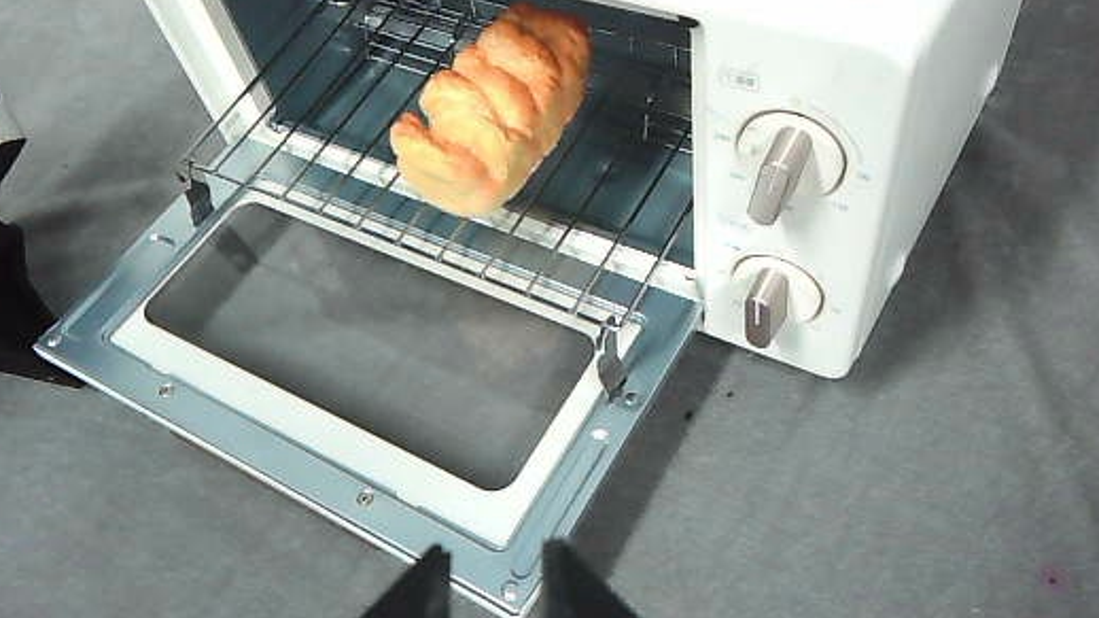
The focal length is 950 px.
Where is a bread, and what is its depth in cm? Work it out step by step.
Position in the image: (501, 109)
Endpoints: (424, 197), (570, 15)
Size in the image = sqrt((570 - 424)^2 + (197 - 15)^2) = 233 px
True size ≈ 10.6 cm
Distance from the camera = focal length * true size / size in the image = 950 * 10.6 / 233 = 43.2 cm
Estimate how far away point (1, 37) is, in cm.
71.8
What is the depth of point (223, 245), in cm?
55.6
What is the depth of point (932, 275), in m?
0.460
